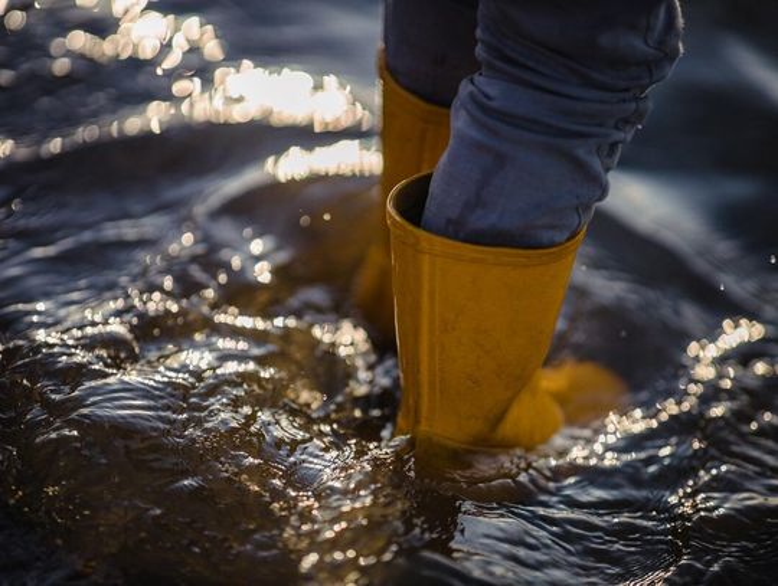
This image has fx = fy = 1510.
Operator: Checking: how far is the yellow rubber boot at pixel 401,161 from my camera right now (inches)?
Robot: around 48 inches
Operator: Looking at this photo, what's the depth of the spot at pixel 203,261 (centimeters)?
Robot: around 133 centimeters
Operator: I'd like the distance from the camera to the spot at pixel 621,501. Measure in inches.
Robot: around 44 inches
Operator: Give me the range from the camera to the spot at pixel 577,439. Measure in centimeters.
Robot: around 119 centimeters
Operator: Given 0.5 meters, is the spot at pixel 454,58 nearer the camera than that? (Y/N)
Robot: N
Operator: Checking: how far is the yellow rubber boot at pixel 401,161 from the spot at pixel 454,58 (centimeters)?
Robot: around 10 centimeters
